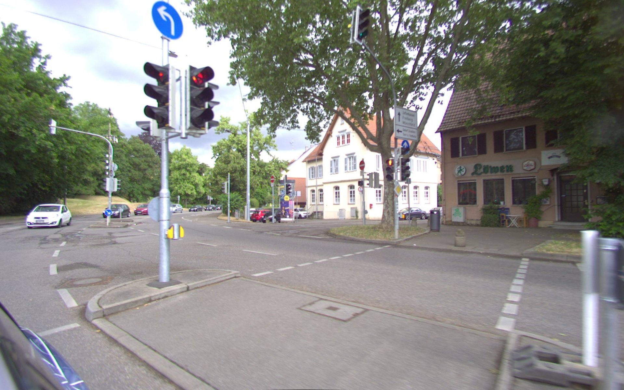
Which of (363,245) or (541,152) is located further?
(541,152)

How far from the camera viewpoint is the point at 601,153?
13.7 meters

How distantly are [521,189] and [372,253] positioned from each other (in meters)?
18.6

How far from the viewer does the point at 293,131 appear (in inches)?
896

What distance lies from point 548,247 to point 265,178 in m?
32.8

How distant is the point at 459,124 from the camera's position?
22046 millimetres

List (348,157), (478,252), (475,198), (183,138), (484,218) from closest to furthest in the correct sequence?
(183,138) → (478,252) → (484,218) → (475,198) → (348,157)

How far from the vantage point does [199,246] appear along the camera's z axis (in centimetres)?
1257

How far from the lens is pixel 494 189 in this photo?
20.5 m

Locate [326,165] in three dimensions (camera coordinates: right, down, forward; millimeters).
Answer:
(2437, -3587, 41586)

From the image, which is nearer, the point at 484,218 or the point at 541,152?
the point at 541,152

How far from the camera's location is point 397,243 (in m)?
12.5

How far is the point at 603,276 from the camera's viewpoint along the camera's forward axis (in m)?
7.06

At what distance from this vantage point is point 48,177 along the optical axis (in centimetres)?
3562

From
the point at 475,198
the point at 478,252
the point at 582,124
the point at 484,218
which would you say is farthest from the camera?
the point at 475,198

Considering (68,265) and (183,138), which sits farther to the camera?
(68,265)

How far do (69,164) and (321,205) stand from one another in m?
30.4

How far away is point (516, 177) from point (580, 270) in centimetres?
1349

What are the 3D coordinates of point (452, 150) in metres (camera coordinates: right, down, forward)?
(9.98, -2.90, 22.27)

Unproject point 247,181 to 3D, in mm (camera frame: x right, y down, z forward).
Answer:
(-6037, -1262, 32699)

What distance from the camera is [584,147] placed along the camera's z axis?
1241cm

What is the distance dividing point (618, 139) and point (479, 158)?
821 centimetres

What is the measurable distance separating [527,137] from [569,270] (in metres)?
14.1
